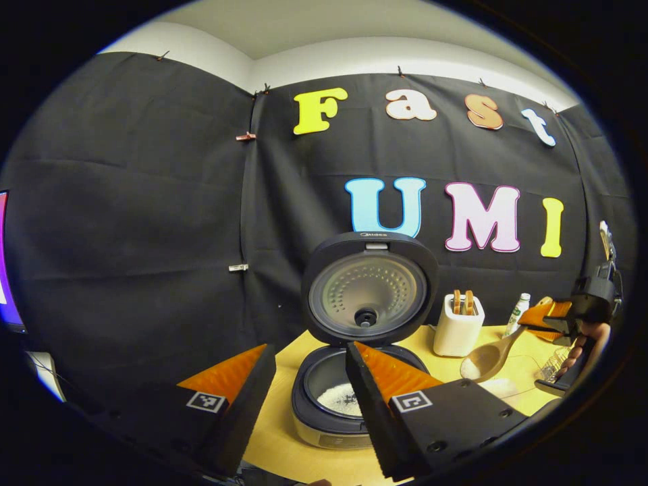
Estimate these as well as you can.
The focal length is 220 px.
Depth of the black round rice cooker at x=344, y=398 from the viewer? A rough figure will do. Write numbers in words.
thirty-three centimetres
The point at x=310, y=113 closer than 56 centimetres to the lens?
no
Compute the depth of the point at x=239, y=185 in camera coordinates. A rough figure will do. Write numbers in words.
ninety-five centimetres
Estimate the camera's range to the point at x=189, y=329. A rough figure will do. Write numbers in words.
sixty-seven centimetres
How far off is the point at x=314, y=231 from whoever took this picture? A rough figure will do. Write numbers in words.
ninety-two centimetres
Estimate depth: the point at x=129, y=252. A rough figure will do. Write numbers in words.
forty-seven centimetres
